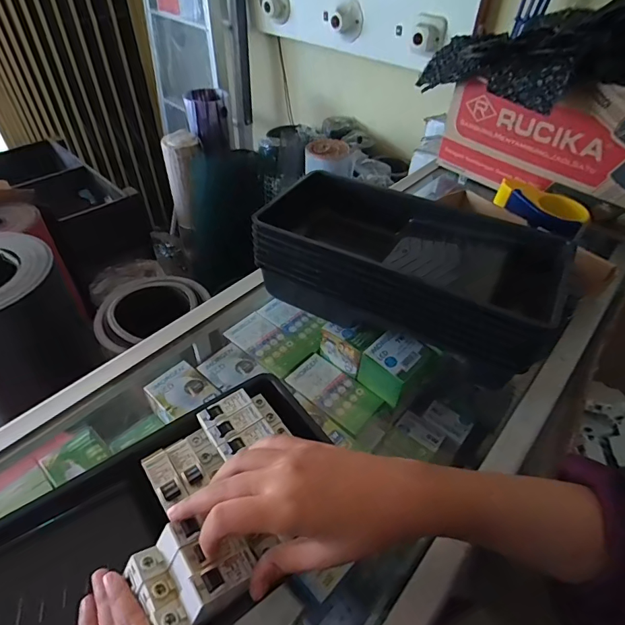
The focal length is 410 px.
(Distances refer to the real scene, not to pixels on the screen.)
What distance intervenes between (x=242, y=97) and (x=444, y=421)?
1516 mm

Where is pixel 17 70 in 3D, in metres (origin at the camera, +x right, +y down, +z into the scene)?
(-1.230, -1.008, 1.724)

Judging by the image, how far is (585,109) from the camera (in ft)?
2.00

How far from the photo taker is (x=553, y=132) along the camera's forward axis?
65.8 cm

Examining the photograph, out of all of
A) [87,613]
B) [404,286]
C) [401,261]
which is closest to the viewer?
[87,613]

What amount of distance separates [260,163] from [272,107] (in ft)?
1.77

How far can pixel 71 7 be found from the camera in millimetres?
1785

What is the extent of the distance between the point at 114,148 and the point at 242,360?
2.14m

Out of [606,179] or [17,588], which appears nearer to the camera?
[17,588]

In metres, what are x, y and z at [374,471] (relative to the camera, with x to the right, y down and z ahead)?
(0.039, 0.099, 0.257)

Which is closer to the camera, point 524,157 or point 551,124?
point 551,124

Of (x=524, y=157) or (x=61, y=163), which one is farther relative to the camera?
(x=61, y=163)

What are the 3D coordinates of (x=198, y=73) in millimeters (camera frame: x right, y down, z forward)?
(-436, -912, 1581)

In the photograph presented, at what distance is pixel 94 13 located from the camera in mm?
1848

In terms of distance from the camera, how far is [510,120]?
70.4 centimetres

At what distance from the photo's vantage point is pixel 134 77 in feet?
6.92

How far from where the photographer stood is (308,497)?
0.756 feet

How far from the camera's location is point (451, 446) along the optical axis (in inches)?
21.38

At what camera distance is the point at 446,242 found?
0.47 metres

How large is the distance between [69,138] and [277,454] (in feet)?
7.51

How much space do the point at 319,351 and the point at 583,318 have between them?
33.4cm

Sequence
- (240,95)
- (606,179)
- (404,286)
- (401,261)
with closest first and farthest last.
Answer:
1. (404,286)
2. (401,261)
3. (606,179)
4. (240,95)

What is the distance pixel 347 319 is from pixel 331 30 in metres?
1.19
